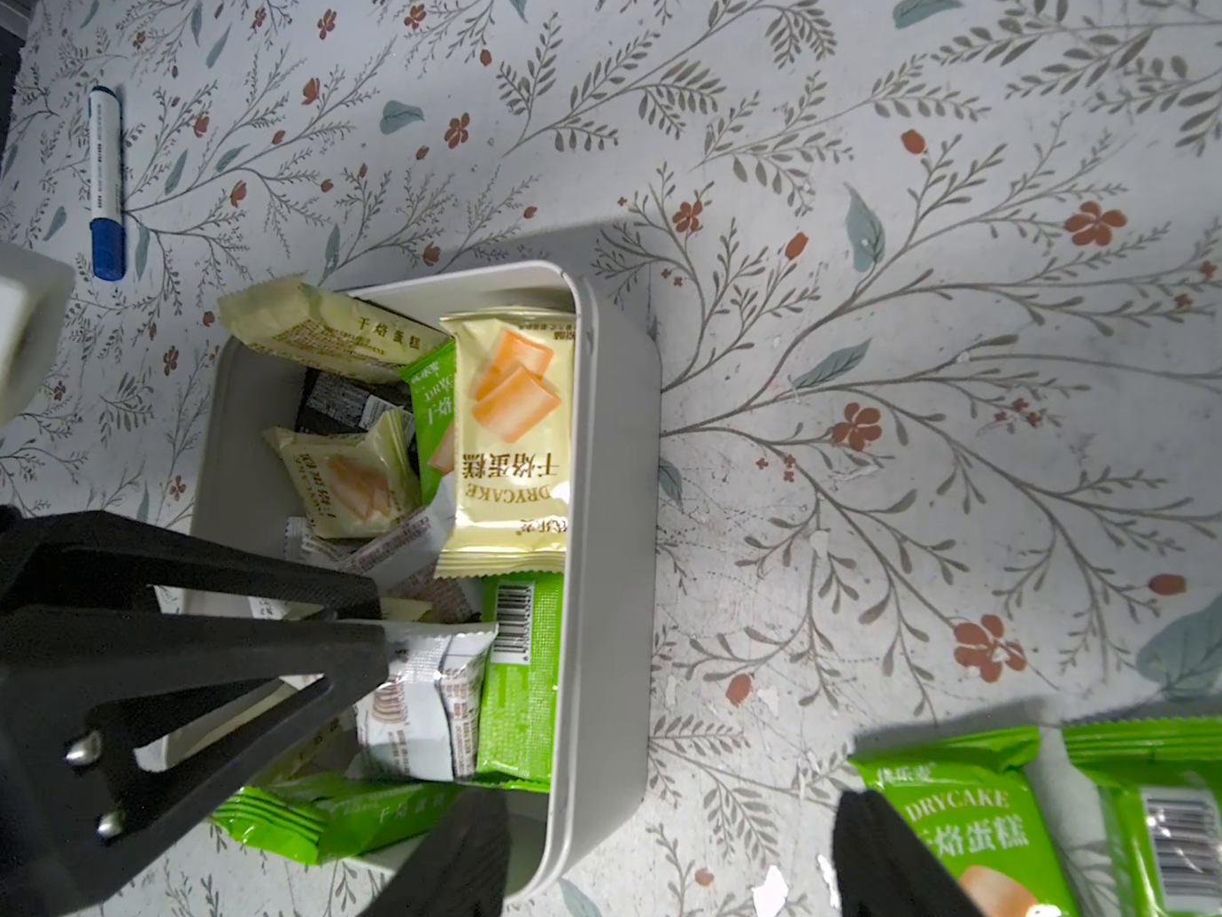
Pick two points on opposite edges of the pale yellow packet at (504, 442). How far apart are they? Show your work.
Real span ≈ 3.7 cm
Edge pixels: (455, 441), (570, 444)
Apparent span = sqrt((570 - 455)^2 + (444 - 441)^2) = 115 px
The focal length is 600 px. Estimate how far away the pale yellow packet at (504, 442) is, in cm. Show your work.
Distance from the camera = focal length * real span / apparent span = 600 * 3.7 / 115 = 19.3 cm
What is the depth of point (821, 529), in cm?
20.7
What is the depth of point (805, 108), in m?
0.233
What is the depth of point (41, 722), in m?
0.131
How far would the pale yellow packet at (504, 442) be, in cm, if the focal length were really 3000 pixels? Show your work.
Distance from the camera = focal length * real span / apparent span = 3000 * 3.7 / 115 = 96.5 cm
